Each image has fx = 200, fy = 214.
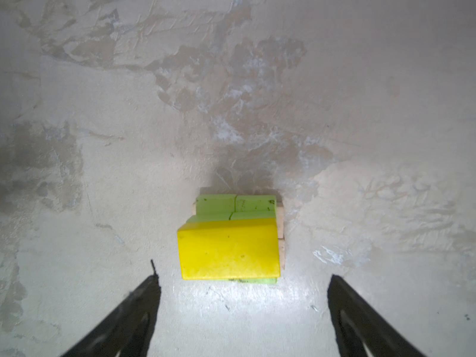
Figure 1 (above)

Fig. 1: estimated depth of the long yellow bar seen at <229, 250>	5 in
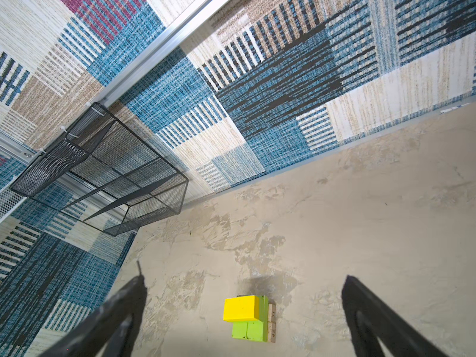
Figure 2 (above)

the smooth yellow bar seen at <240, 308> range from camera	13 in
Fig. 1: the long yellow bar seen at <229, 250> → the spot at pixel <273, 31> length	6 in
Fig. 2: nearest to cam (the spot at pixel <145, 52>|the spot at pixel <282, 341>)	The spot at pixel <282, 341>
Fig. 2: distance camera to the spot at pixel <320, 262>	14 in
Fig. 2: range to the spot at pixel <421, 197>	13 in
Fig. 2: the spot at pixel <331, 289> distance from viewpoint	13 in
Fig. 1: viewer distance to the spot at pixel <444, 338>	7 in
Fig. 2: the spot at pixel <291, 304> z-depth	14 in
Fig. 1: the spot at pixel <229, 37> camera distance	7 in
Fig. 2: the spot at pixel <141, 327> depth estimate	20 in
